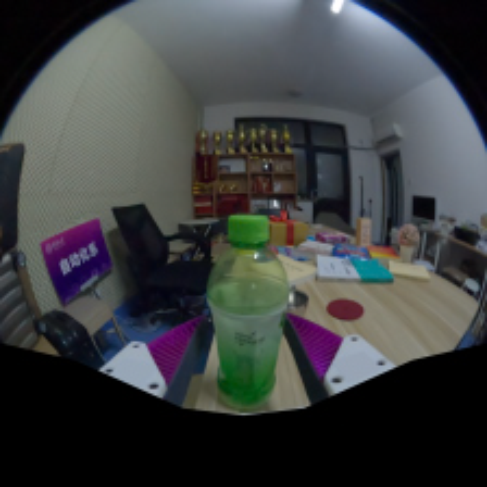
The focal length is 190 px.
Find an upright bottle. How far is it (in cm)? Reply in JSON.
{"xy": [248, 316], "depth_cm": 12.1}
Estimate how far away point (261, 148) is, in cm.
293.3
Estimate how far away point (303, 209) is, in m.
3.229
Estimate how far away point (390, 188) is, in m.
2.891
